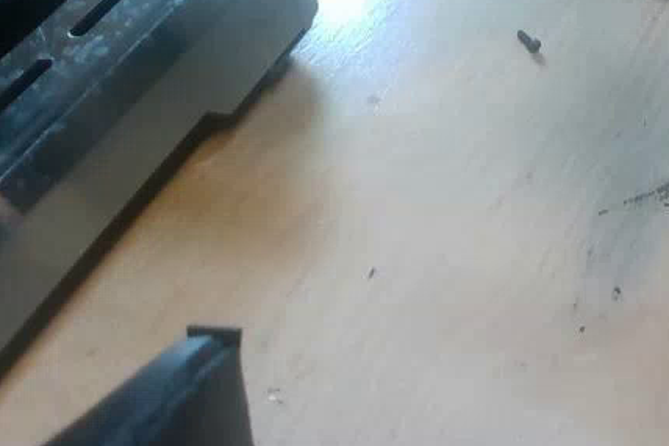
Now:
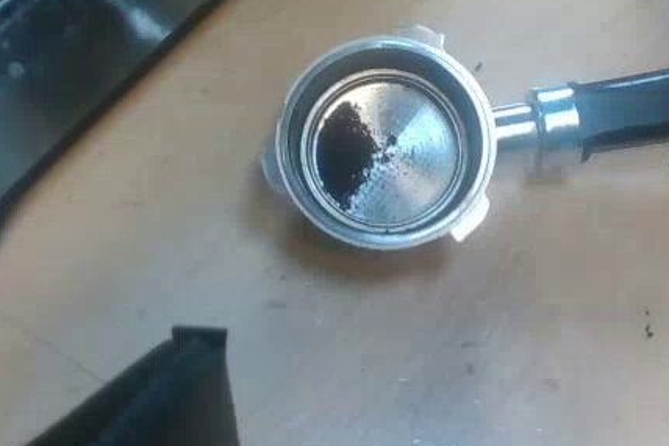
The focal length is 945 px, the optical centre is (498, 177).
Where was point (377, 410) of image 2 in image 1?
out of view
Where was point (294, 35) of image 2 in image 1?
[179, 279]
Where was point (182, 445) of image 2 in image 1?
on the gripper
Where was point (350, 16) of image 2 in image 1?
[235, 249]
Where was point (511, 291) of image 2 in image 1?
out of view
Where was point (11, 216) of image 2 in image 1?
out of view
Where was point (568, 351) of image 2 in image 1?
out of view
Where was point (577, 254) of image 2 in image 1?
[506, 443]
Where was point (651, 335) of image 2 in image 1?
out of view
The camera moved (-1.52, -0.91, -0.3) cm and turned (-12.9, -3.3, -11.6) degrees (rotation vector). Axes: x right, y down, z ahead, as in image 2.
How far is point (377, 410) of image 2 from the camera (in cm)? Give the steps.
In image 1: out of view, so can't triangulate
Estimated depth: about 26.2 cm
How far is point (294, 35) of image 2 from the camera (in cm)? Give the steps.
In image 1: (179, 279)
Lens distortion: small
With the camera's turn undone = (179, 279) rotated by (12.9, 3.3, 11.6) degrees = (244, 6)
Parallax in x = 244 - 294 = -50 px
Pixels from centre = 244 - 498 = -254 px
Depth = (focal length * move right - pixels from centre * move ahead) / parallax = (945 * (-1.52) - (-254) * (-0.3)) / (-50) = (-1436.4 - 76.2) / (-50) = -1512.6 / (-50) = 30.3 cm
